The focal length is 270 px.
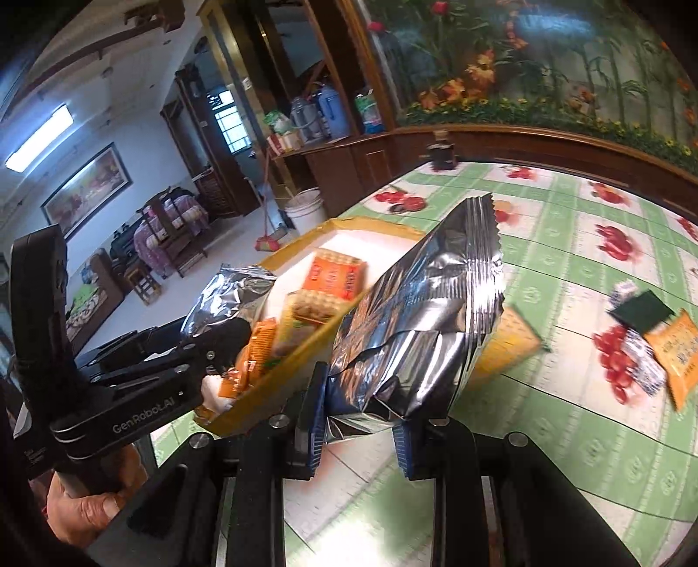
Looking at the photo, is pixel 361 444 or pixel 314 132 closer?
pixel 361 444

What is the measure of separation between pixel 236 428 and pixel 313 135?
69.45 inches

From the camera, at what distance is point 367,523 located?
0.134 m

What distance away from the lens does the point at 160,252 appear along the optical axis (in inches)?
97.97

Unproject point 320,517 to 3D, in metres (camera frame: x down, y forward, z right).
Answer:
(0.155, 0.144, -0.025)

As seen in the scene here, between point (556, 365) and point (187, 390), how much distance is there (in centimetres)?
25.0

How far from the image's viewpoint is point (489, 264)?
0.259 feet

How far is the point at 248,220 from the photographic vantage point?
325.4 centimetres

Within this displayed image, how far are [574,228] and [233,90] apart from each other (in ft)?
8.344

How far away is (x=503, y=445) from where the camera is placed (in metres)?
0.064

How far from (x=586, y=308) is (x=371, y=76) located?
1492 mm

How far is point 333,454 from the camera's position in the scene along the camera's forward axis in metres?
0.181

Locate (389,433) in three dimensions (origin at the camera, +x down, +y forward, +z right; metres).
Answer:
(0.100, 0.182, 0.025)

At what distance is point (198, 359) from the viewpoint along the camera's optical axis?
124mm

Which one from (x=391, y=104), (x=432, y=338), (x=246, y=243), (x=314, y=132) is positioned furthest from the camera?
(x=246, y=243)

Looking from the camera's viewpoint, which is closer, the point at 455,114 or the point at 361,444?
the point at 361,444

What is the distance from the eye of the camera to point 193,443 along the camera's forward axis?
2.43 inches

